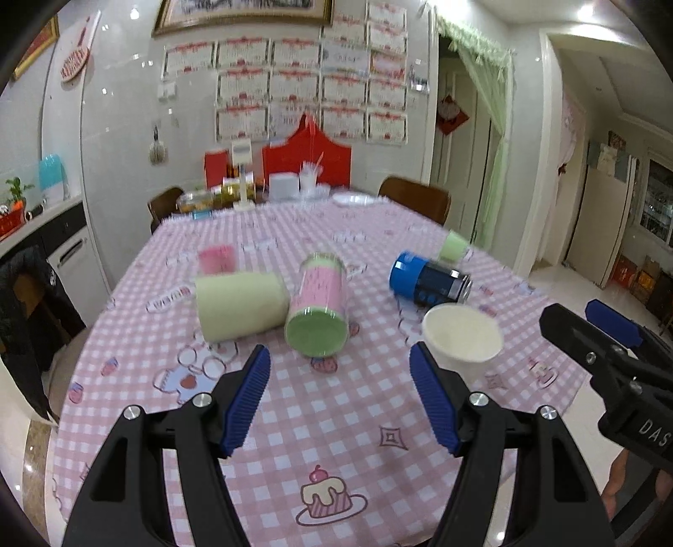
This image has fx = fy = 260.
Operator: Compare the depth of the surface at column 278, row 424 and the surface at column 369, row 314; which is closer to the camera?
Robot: It looks like the surface at column 278, row 424 is nearer.
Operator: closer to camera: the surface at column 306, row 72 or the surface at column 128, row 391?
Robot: It looks like the surface at column 128, row 391 is nearer.
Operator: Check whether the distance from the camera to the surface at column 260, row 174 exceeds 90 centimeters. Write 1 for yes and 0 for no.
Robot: 1
